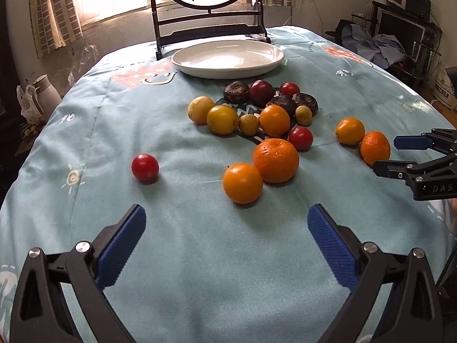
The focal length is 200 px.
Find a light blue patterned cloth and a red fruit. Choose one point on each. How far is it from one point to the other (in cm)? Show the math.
Light blue patterned cloth: pixel (219, 283), depth ≈ 12.5 cm
Red fruit: pixel (145, 167), depth ≈ 19.3 cm
Offset across the image ≈ 11.3 cm
Depth offset = 19.3 - 12.5 = 6.8 cm
Straight-line distance = √(offset across the image² + depth offset²) = √(11.3² + 6.8²) = 13.2 cm
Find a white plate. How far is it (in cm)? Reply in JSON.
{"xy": [219, 60], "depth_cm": 44.9}
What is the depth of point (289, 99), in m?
0.276
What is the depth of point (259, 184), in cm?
17.2
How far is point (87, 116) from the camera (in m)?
0.293
